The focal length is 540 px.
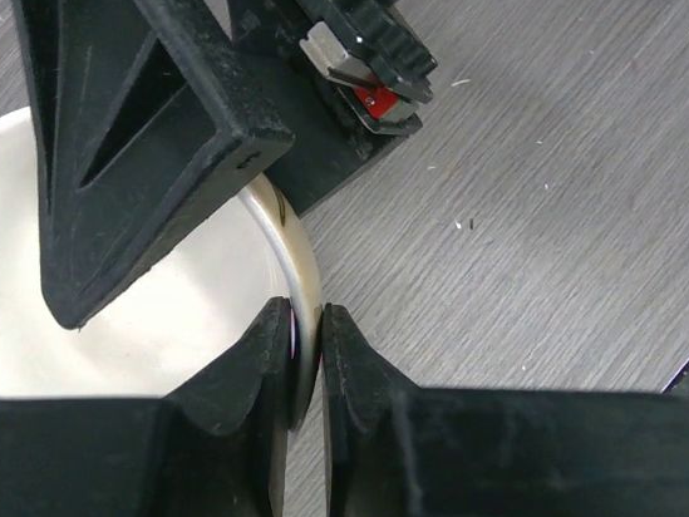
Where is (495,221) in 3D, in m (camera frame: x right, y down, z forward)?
(0.076, -0.019, 0.282)

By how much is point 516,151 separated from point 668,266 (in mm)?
94

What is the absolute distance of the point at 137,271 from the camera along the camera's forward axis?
0.385 ft

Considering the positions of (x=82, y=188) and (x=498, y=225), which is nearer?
(x=82, y=188)

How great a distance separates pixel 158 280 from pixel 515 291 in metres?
0.179

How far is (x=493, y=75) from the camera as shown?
0.948 feet

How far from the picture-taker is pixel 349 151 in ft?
0.583

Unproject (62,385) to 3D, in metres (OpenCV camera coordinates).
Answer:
(-0.089, 0.040, 0.165)

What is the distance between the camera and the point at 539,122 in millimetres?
286

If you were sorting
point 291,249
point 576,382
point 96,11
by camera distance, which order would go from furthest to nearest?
point 576,382 → point 291,249 → point 96,11

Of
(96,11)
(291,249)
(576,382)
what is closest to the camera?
(96,11)

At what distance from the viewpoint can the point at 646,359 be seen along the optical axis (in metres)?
0.274

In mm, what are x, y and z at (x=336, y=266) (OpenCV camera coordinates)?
(-4, 4, 279)

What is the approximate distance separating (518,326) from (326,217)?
0.364 feet

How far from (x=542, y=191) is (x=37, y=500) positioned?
0.931ft

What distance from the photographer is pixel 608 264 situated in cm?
27.9

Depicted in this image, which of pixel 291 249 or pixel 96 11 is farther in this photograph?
pixel 291 249

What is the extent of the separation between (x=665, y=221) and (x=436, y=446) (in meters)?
0.294

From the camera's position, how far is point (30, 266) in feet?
0.521

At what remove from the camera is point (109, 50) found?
4.11 inches

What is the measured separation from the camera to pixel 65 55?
0.358 feet

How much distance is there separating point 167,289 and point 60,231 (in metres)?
0.059

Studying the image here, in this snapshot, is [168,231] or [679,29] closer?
[168,231]
